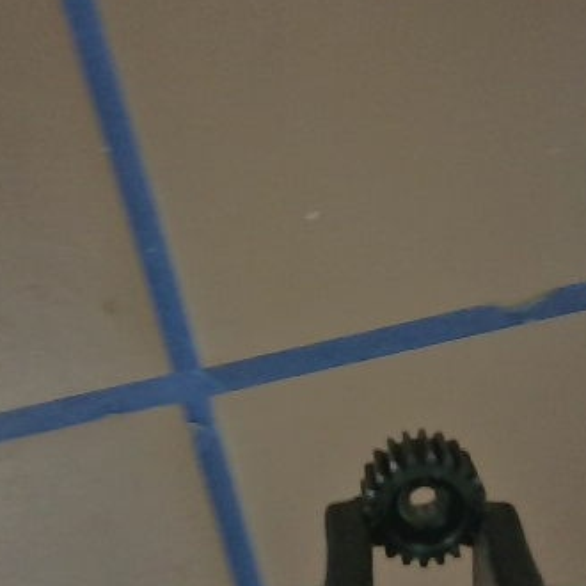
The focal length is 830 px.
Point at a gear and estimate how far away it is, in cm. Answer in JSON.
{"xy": [437, 499], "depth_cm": 15.4}
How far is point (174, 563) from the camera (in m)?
0.294
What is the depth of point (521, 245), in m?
0.283
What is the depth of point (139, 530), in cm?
29.1
